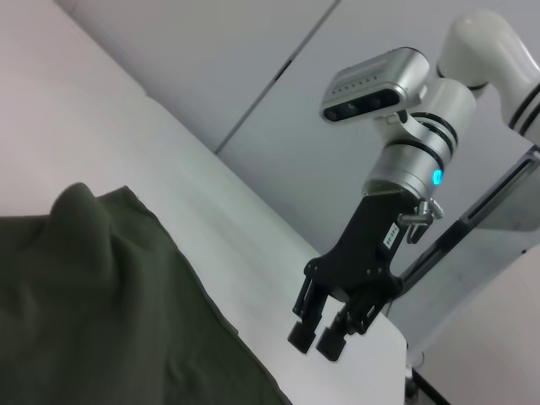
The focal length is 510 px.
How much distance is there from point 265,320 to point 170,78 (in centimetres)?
54.2

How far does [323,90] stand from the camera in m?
0.84

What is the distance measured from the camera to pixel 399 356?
717 mm

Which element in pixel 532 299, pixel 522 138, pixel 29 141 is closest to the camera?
pixel 29 141

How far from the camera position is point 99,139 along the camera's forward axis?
1.961ft

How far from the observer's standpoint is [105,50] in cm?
93.9

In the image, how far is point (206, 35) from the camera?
88.2 centimetres

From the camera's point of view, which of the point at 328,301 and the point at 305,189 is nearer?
the point at 328,301

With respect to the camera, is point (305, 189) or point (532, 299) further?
point (532, 299)

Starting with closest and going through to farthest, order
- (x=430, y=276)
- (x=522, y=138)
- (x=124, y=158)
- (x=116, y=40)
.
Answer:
(x=124, y=158) < (x=522, y=138) < (x=116, y=40) < (x=430, y=276)

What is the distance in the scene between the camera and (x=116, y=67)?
2.915 ft

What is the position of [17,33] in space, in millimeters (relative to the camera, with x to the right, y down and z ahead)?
(-327, -229, 687)

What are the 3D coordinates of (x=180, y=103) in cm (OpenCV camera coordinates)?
(-14.7, -18.2, 91.3)

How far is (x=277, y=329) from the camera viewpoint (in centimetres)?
52.5

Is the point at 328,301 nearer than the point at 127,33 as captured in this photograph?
Yes

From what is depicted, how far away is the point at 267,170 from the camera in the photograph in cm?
88.6

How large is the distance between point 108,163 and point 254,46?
401mm

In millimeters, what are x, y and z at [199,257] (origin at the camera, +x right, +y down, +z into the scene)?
(-67, 54, 532)

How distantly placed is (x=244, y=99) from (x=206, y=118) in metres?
0.08

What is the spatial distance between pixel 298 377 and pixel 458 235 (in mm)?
1525

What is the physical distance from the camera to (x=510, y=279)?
2.38 meters

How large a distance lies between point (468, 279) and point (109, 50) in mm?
1492

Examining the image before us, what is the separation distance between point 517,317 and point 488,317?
123 millimetres
